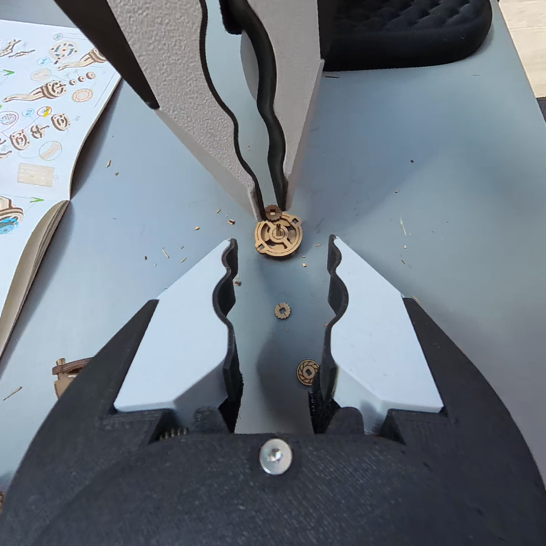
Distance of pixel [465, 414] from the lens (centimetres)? approximately 5.9 cm
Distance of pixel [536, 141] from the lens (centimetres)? approximately 18.2 cm
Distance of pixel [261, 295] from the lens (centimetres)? approximately 16.5 cm
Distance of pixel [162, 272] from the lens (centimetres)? approximately 17.1 cm
